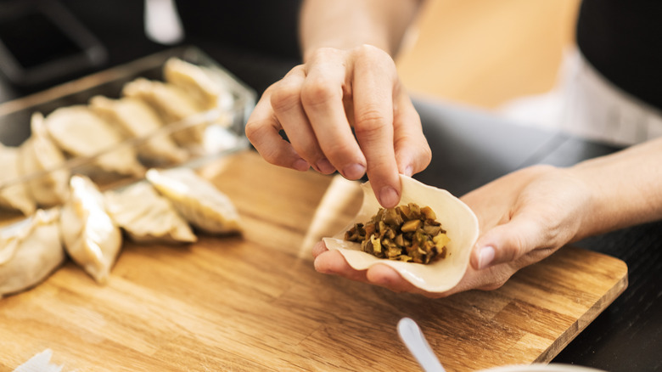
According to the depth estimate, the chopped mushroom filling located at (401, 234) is 55.2 cm from the camera.
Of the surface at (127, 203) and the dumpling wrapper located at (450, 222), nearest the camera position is the dumpling wrapper located at (450, 222).
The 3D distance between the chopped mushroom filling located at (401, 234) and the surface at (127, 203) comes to 22.9 cm.
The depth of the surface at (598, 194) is 59.8 cm.
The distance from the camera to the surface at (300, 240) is 67.0 cm.
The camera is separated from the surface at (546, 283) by 59.5 cm.
